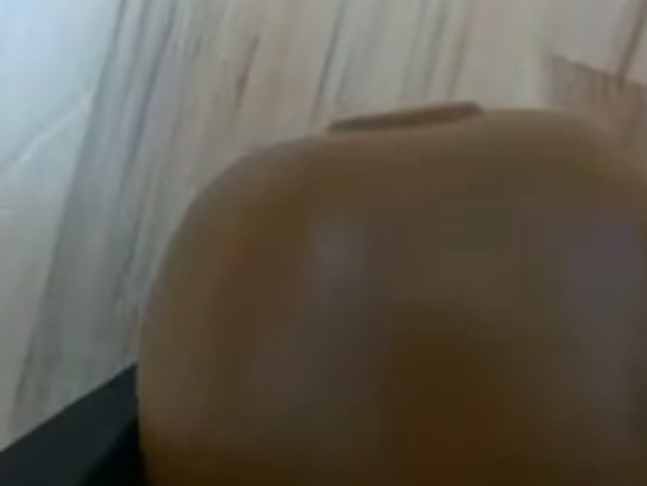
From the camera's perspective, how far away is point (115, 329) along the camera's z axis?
0.369 ft

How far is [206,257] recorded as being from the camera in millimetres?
84

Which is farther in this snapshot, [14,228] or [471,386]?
[14,228]

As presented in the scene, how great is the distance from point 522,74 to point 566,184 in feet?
0.116

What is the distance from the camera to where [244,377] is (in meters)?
0.077

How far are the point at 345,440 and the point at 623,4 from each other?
0.065 meters

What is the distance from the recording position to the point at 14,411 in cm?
11.2

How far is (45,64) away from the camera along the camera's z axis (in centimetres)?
10.7

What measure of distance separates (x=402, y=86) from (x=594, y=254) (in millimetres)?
40

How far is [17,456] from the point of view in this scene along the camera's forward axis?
8.1cm

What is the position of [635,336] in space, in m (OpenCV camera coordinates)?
(0.024, 0.007, 0.078)

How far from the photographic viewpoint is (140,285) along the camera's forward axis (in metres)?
0.112

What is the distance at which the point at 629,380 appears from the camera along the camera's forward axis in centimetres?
7.7

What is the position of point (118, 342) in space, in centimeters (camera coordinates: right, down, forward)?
(-2.3, 1.1, 11.3)

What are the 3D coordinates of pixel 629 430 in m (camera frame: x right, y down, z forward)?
(0.023, 0.014, 0.076)

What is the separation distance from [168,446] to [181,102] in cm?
4.2

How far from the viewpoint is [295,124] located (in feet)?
0.364
